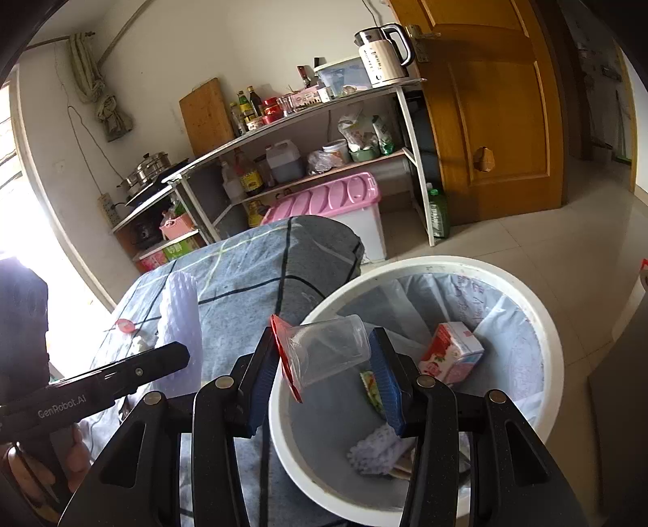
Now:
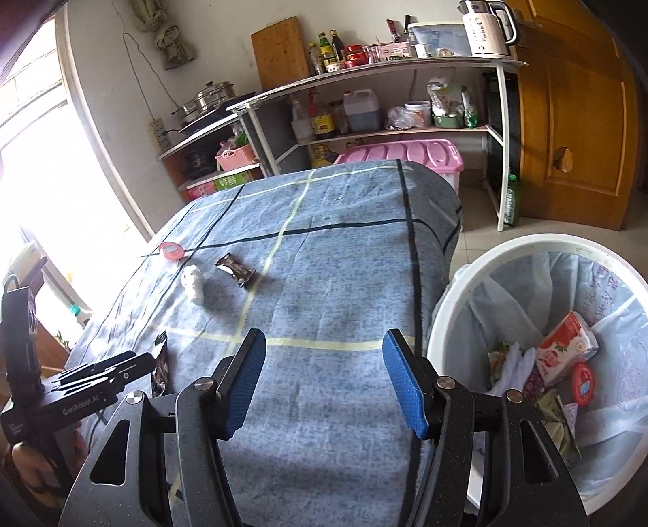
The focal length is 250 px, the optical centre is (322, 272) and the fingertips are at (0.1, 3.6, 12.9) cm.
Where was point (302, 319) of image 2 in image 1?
[203, 367]
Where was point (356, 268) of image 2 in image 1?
[237, 325]
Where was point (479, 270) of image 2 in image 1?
[320, 313]
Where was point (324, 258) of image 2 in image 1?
[219, 320]
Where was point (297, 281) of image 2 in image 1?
[201, 341]
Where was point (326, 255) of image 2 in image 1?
[220, 318]
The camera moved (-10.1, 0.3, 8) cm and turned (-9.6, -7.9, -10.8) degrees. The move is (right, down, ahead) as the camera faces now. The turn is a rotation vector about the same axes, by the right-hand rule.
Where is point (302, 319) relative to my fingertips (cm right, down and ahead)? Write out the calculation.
Match in image 1: (203, 367)
Lens distortion: too large to triangulate
Estimated depth ≈ 20.9 cm
Right of the camera = (x − centre x) × depth ÷ focal length = (302 − 322) × 20.9 ÷ 250 = -1.7 cm
Down from the camera = (y − centre y) × depth ÷ focal length = (319 − 272) × 20.9 ÷ 250 = 3.9 cm
Offset = (right, down, depth) − fingertips = (-1.7, 3.9, 20.9) − (0.1, 3.6, 12.9) = (-1.8, 0.3, 8.0) cm
If I closed now, would that point be between the fingertips? no
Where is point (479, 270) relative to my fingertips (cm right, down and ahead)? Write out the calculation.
Match in image 1: (320, 313)
Lens distortion: too large to triangulate
Estimated depth ≈ 17.9 cm
Right of the camera ≈ 13.1 cm
Down from the camera ≈ -0.2 cm
Offset = (right, down, depth) − fingertips = (13.1, -0.2, 17.9) − (0.1, 3.6, 12.9) = (13.0, -3.8, 5.0) cm
If I closed now, would that point be between the fingertips? no
